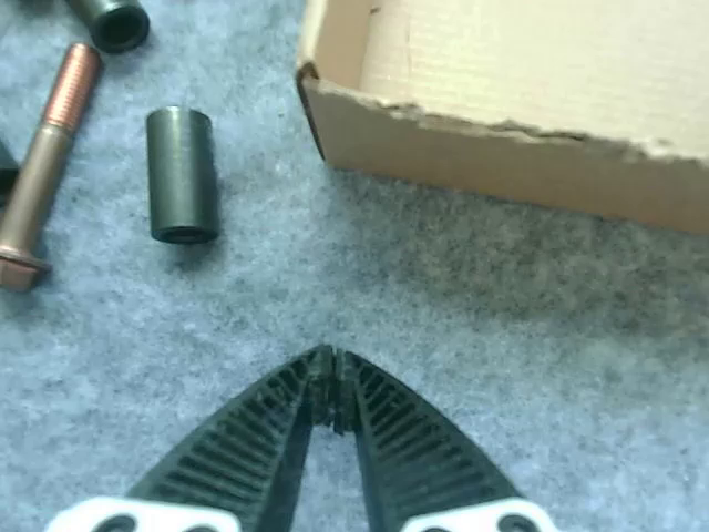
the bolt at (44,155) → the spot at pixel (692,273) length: 186mm.
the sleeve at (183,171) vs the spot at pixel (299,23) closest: The sleeve at (183,171).
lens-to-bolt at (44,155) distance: 141mm.
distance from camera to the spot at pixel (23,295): 143mm.
